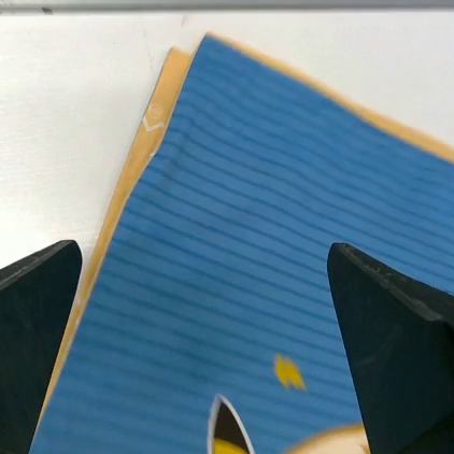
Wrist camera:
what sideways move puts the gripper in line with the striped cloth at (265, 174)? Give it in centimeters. right 4cm
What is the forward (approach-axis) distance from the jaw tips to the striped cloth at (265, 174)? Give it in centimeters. 15cm
